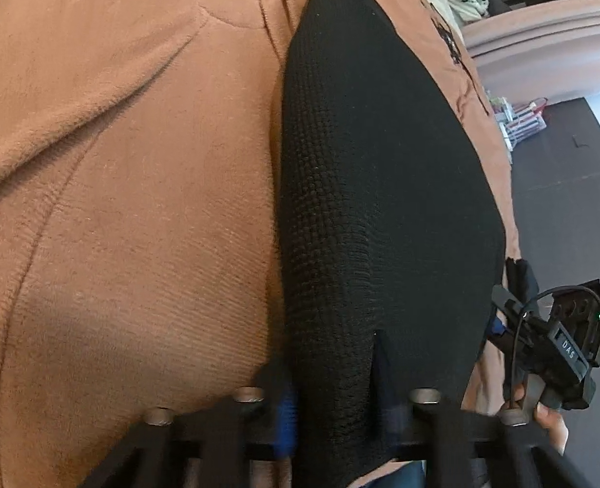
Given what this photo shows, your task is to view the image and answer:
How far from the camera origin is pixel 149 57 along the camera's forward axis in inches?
3.59

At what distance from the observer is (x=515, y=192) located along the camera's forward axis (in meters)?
1.336

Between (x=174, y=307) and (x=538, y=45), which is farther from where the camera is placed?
(x=538, y=45)

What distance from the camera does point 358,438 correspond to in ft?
0.265

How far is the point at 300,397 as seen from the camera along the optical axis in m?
0.085

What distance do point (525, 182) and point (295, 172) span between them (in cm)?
176.9

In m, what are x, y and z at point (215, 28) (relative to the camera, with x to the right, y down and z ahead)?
(-0.045, -0.107, 0.116)

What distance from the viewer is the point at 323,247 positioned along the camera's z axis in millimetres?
96

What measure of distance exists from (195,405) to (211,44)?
14.9cm

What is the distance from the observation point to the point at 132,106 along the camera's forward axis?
86 millimetres

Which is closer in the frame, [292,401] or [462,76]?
[292,401]

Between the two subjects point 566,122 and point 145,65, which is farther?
point 566,122

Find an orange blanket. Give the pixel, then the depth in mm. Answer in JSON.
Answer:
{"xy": [111, 164], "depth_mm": 79}

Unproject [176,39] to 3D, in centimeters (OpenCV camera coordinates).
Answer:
(-5.7, -9.0, 10.0)

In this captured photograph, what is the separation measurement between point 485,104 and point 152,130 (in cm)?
83.3

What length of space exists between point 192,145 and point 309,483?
12.7cm

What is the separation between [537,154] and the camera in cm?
127.7

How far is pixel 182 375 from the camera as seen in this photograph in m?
0.083
